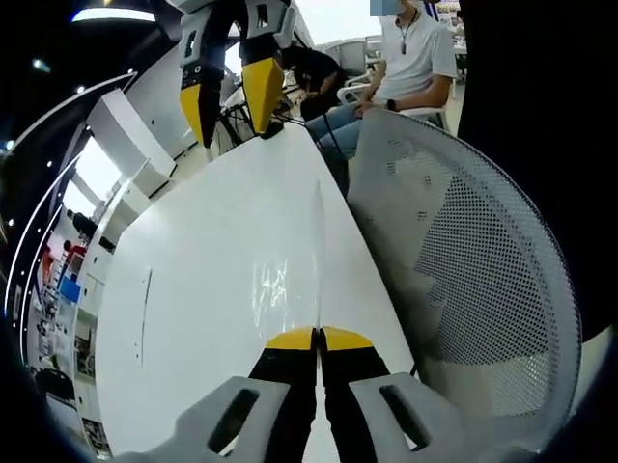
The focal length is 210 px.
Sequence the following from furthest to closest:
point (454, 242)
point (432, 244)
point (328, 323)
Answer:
point (328, 323) > point (432, 244) > point (454, 242)

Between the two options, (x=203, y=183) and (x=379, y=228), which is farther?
(x=203, y=183)

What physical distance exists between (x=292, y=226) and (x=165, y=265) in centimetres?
39.3

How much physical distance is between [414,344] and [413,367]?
0.03 metres

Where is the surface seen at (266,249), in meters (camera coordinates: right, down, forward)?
(-0.086, 0.031, 0.359)

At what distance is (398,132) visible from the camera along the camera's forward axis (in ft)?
0.72

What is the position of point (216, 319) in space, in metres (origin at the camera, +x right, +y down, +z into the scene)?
(-0.172, 0.153, 0.305)

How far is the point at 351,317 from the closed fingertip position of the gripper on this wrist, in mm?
144

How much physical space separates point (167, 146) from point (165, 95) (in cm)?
124.5

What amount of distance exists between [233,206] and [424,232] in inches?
16.68

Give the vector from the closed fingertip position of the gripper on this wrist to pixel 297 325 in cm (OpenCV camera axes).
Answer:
(-2.1, 7.9, 13.8)

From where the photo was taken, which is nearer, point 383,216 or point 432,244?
point 432,244

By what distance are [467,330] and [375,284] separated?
140 mm

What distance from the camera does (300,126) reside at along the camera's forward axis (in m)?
0.62

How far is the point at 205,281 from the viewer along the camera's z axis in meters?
0.36

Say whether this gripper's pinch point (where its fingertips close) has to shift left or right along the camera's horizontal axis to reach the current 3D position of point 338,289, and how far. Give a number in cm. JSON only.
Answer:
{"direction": "right", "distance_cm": 3.5}

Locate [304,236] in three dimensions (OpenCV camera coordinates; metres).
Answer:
(-0.018, 0.008, 0.347)

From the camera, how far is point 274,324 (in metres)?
0.27

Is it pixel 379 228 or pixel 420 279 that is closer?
pixel 420 279

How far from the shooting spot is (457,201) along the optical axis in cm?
17.1

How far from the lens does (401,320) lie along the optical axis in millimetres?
238

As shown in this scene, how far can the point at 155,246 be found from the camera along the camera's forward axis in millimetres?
532

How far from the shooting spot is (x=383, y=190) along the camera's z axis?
27.5 centimetres

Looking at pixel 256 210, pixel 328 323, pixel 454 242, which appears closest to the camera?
pixel 454 242

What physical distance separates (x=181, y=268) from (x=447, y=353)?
1.785 feet

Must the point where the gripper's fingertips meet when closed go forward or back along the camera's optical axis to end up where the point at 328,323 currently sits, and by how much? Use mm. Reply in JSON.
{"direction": "forward", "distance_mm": 127}

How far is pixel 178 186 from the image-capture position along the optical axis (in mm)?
745
